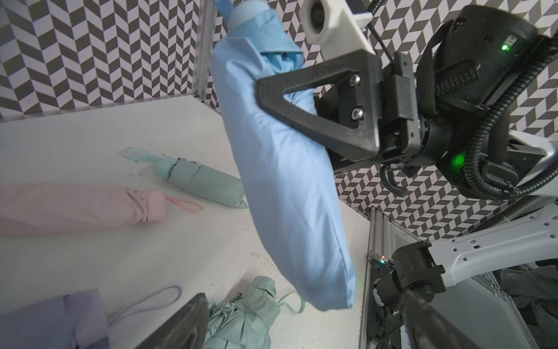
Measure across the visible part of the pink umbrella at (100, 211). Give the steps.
True size ≈ 6.0 cm
Endpoints: (99, 185), (101, 229)
Apparent size = sqrt((101 - 99)^2 + (229 - 185)^2) = 44 px
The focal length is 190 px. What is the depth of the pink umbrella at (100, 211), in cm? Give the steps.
Depth = focal length * true size / apparent size = 190 * 6.0 / 44 = 25.9 cm
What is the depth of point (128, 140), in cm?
41.5
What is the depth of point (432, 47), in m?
0.167
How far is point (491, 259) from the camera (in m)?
0.294
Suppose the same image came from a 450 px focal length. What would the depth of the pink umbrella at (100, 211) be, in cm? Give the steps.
Depth = focal length * true size / apparent size = 450 * 6.0 / 44 = 61.4 cm
